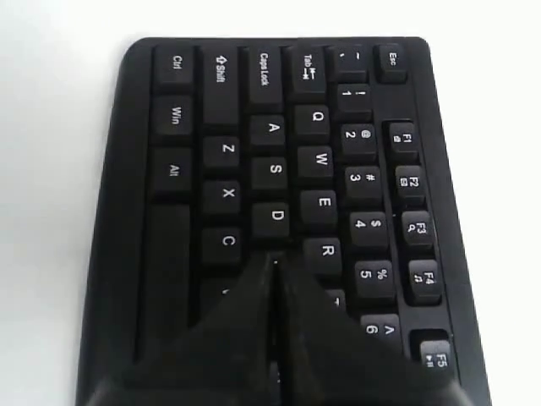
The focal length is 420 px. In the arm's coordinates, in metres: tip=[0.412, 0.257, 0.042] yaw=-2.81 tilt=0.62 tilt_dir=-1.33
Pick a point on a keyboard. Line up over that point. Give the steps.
Keyboard: at (275, 145)
Going straight down, the gripper lands at: (262, 301)
Error right in the image: about 0.002 m
Error up in the image: about 0.062 m
Image right, in the arm's axes = (cos(yaw), sin(yaw)) = (cos(-2.81), sin(-2.81)) = (-0.946, -0.326)
Image up, in the arm's axes = (-sin(yaw), cos(yaw)) = (0.326, -0.946)
Move = error right * image right + error up * image up = 0.002 * (-0.946, -0.326) + 0.062 * (0.326, -0.946) = (0.018, -0.059) m
Goal = tip + move = (0.412, 0.257) + (0.018, -0.059) = (0.430, 0.198) m
Length of the move = sqrt(0.018^2 + (-0.059)^2) = 0.062 m
Lined up before the move (within 0.02 m)? 0.062 >= 0.02, so no
